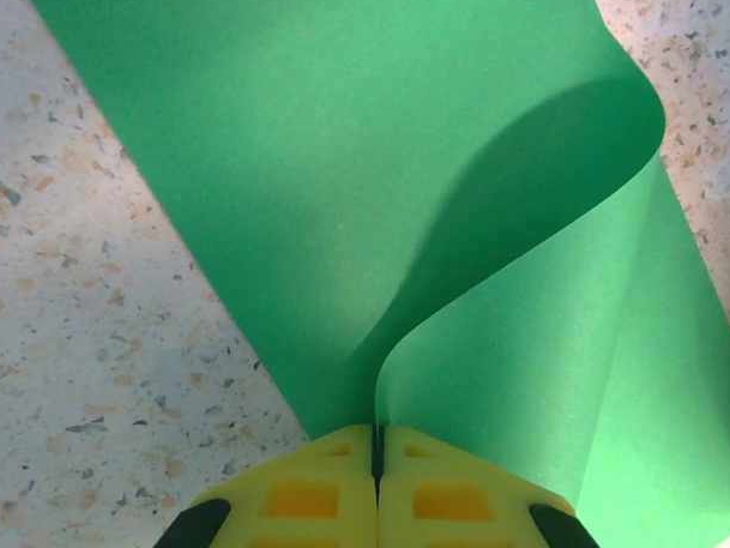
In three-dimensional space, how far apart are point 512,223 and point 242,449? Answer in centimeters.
roughly 7.1 cm
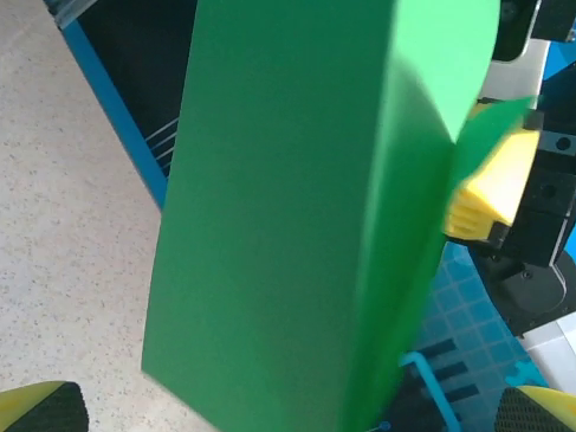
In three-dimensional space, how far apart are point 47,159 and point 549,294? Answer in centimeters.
roughly 54.6 cm
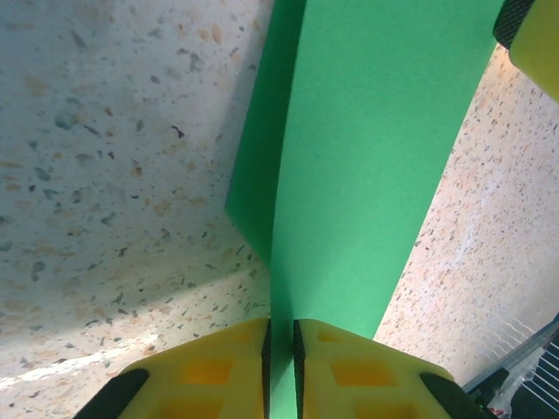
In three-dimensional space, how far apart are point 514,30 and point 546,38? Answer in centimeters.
roughly 5.4 cm
